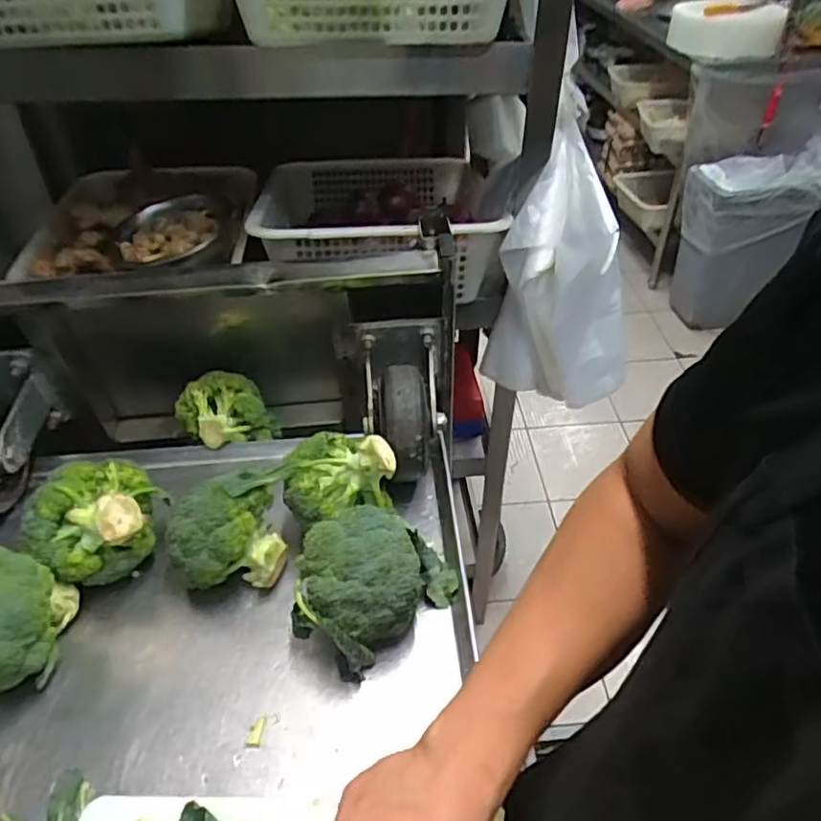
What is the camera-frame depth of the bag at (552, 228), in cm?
85.0
